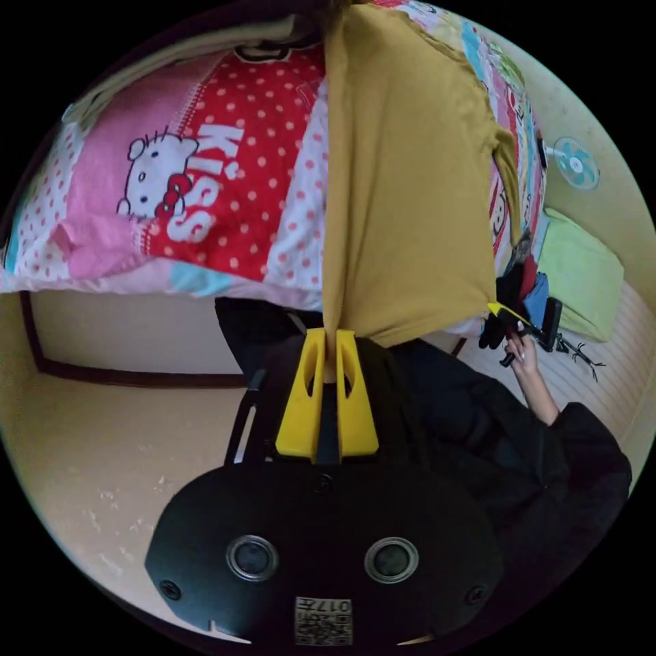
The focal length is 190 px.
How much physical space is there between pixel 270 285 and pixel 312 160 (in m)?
0.17

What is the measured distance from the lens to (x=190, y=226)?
0.463 feet

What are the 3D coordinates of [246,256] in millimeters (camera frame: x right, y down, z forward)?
(-96, -88, 195)

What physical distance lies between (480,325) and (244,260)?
1.01 meters

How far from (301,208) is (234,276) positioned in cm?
11.5

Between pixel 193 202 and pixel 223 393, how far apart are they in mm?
1065

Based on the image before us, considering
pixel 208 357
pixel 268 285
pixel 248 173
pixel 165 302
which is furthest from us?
pixel 208 357

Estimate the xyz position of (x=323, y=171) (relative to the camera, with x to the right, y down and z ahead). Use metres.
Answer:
(-0.010, -0.199, 0.186)

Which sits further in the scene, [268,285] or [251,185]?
[268,285]

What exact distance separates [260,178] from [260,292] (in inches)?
5.74

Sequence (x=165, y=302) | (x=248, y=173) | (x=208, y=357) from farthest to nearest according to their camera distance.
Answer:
(x=208, y=357) → (x=165, y=302) → (x=248, y=173)

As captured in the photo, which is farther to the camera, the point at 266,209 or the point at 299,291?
the point at 299,291

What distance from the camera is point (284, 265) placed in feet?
0.73

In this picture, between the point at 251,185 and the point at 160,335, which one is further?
the point at 160,335

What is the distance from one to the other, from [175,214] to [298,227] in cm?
13.7

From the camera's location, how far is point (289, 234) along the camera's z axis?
207 mm

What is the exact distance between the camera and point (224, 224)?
16.2 centimetres

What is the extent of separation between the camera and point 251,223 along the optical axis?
178mm

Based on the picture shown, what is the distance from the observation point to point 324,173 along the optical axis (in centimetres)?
18.8

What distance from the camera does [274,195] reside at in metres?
0.17

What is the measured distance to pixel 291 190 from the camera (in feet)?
0.60

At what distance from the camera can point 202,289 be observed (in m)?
0.21

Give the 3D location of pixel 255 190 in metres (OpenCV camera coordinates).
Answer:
(-0.081, -0.152, 0.162)
